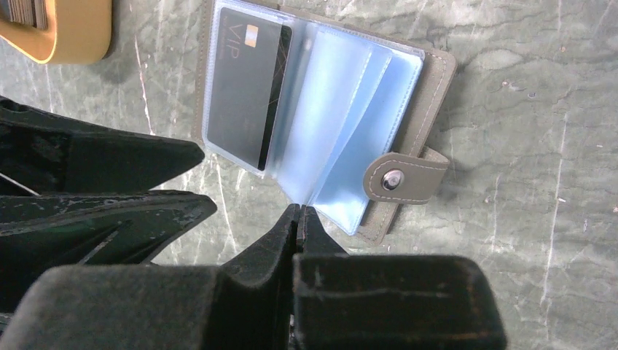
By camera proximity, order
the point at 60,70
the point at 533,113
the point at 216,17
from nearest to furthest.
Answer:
the point at 533,113 → the point at 216,17 → the point at 60,70

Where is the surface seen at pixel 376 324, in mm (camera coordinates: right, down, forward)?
(6, 15, 30)

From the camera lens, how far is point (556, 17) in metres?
0.120

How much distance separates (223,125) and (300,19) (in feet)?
0.274

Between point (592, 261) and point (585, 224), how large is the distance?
0.017 meters

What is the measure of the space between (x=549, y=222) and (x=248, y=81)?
0.169 metres

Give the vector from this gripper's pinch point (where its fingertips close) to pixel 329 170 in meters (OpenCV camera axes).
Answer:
(0.014, -0.020, 0.021)

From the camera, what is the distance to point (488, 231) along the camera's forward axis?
0.152m

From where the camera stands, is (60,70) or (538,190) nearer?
(538,190)

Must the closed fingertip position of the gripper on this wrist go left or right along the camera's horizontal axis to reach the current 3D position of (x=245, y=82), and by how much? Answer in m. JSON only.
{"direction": "left", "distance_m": 0.036}

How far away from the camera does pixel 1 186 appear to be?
13.7 cm

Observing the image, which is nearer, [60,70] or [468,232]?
[468,232]

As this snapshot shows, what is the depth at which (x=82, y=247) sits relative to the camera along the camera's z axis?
0.420ft

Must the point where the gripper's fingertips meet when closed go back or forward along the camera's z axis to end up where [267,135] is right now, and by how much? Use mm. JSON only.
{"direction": "forward", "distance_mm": 40}

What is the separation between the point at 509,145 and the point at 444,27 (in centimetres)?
6.0

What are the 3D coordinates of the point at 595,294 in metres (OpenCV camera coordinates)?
(0.123, 0.053, 0.137)

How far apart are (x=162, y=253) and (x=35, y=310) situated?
1.035ft

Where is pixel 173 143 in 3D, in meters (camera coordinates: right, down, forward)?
(-0.073, -0.016, 0.164)

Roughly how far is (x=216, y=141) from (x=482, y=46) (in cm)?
16.3

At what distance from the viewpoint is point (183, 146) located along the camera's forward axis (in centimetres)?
16.6

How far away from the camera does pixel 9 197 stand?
108 mm

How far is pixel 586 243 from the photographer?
0.438 ft

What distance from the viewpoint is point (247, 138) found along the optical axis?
198 millimetres

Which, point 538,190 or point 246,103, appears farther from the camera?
point 246,103

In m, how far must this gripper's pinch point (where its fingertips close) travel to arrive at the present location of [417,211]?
0.063

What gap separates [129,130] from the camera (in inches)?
11.32

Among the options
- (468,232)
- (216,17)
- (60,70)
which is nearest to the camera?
(468,232)
